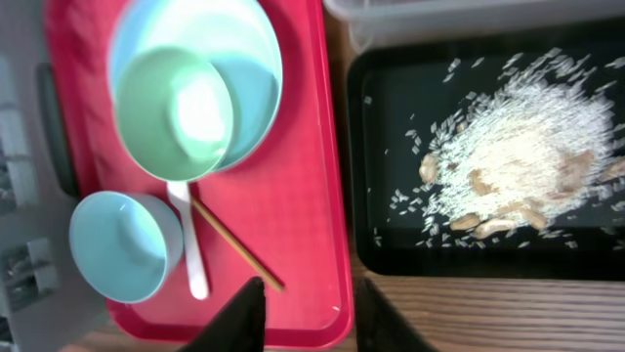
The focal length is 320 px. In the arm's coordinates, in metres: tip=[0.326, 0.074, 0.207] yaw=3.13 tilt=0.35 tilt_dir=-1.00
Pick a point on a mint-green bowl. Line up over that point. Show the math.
Mint-green bowl: at (172, 96)
Spot straight below the gripper: (353, 186)
Gap right in the picture ≈ -0.188 m
Gap up in the picture ≈ 0.083 m
Picture right, in the arm's axes = (cos(yaw), sin(yaw)) = (cos(3.13), sin(3.13)) = (-1.000, 0.012)
Picture up, in the arm's axes = (-sin(yaw), cos(yaw)) = (-0.012, -1.000)
Move = gap right × picture right + gap up × picture up = -0.188 × (-1.000, 0.012) + 0.083 × (-0.012, -1.000) = (0.187, -0.085) m
Target = tip + move = (0.326, 0.074) + (0.187, -0.085) = (0.513, -0.011) m
Length of the move = √(0.187² + (-0.085)²) = 0.205 m
Lined up already (within 0.02 m)? 0.205 ≥ 0.02, so no
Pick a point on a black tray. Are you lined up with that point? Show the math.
Black tray: at (397, 88)
Spot straight below the gripper: (353, 186)
Gap right in the picture ≈ 0.035 m
Gap up in the picture ≈ 0.086 m
Picture right, in the arm's axes = (cos(yaw), sin(yaw)) = (cos(3.13), sin(3.13)) = (-1.000, 0.012)
Picture up, in the arm's axes = (-sin(yaw), cos(yaw)) = (-0.012, -1.000)
Move = gap right × picture right + gap up × picture up = 0.035 × (-1.000, 0.012) + 0.086 × (-0.012, -1.000) = (-0.036, -0.086) m
Target = tip + move = (0.326, 0.074) + (-0.036, -0.086) = (0.290, -0.012) m
Length of the move = √((-0.036)² + (-0.086)²) = 0.093 m
Lined up (within 0.02 m)? 0.093 ≥ 0.02, so no
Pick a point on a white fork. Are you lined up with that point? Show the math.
White fork: at (179, 192)
Spot straight below the gripper: (353, 186)
Gap right in the picture ≈ -0.184 m
Gap up in the picture ≈ -0.016 m
Picture right, in the arm's axes = (cos(yaw), sin(yaw)) = (cos(3.13), sin(3.13)) = (-1.000, 0.012)
Picture up, in the arm's axes = (-sin(yaw), cos(yaw)) = (-0.012, -1.000)
Move = gap right × picture right + gap up × picture up = -0.184 × (-1.000, 0.012) + (-0.016) × (-0.012, -1.000) = (0.184, 0.014) m
Target = tip + move = (0.326, 0.074) + (0.184, 0.014) = (0.510, 0.088) m
Length of the move = √(0.184² + 0.014²) = 0.185 m
Lined up (within 0.02 m)? 0.185 ≥ 0.02, so no
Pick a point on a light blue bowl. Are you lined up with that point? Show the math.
Light blue bowl: at (127, 240)
Spot straight below the gripper: (353, 186)
Gap right in the picture ≈ -0.262 m
Gap up in the picture ≈ -0.079 m
Picture right, in the arm's axes = (cos(yaw), sin(yaw)) = (cos(3.13), sin(3.13)) = (-1.000, 0.012)
Picture up, in the arm's axes = (-sin(yaw), cos(yaw)) = (-0.012, -1.000)
Move = gap right × picture right + gap up × picture up = -0.262 × (-1.000, 0.012) + (-0.079) × (-0.012, -1.000) = (0.263, 0.076) m
Target = tip + move = (0.326, 0.074) + (0.263, 0.076) = (0.589, 0.150) m
Length of the move = √(0.263² + 0.076²) = 0.274 m
Lined up (within 0.02 m)? 0.274 ≥ 0.02, so no
